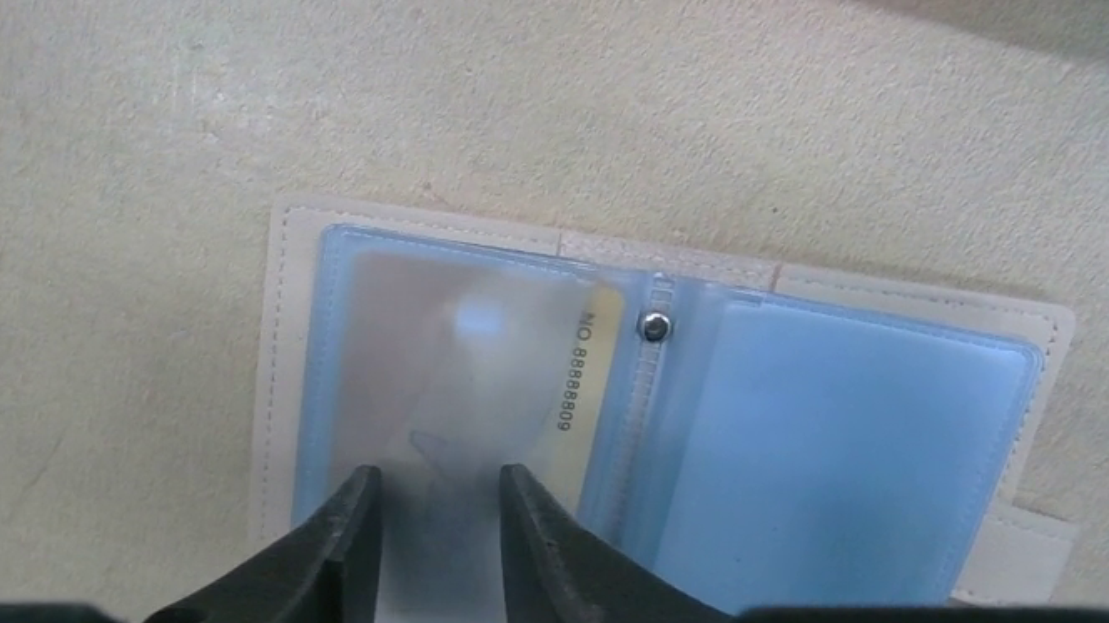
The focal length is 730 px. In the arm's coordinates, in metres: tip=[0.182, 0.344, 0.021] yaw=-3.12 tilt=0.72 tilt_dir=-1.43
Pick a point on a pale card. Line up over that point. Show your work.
Pale card: pixel (478, 353)
Where the gripper would land: (445, 467)
Gap right in the picture ≈ 0.008 m
Gap up in the picture ≈ 0.025 m
Picture right, in the arm's axes = (cos(yaw), sin(yaw)) = (cos(-3.12), sin(-3.12)) = (-1.000, -0.022)
Picture up, in the arm's axes = (-sin(yaw), cos(yaw)) = (0.022, -1.000)
Move = gap right * picture right + gap up * picture up = 0.008 * (-1.000, -0.022) + 0.025 * (0.022, -1.000) = (-0.007, -0.025) m
Goal = tip + move = (0.182, 0.344) + (-0.007, -0.025) = (0.175, 0.319) m
Length of the move = sqrt((-0.007)^2 + (-0.025)^2) = 0.026 m
Lined up already (within 0.02 m)? 0.026 >= 0.02, so no
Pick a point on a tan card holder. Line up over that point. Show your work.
Tan card holder: pixel (278, 353)
Where the gripper would land: (445, 467)
Gap right in the picture ≈ -0.036 m
Gap up in the picture ≈ 0.025 m
Picture right, in the arm's axes = (cos(yaw), sin(yaw)) = (cos(-3.12), sin(-3.12)) = (-1.000, -0.022)
Picture up, in the arm's axes = (-sin(yaw), cos(yaw)) = (0.022, -1.000)
Move = gap right * picture right + gap up * picture up = -0.036 * (-1.000, -0.022) + 0.025 * (0.022, -1.000) = (0.037, -0.024) m
Goal = tip + move = (0.182, 0.344) + (0.037, -0.024) = (0.219, 0.320) m
Length of the move = sqrt(0.037^2 + (-0.024)^2) = 0.044 m
Lined up already (within 0.02 m)? 0.044 >= 0.02, so no
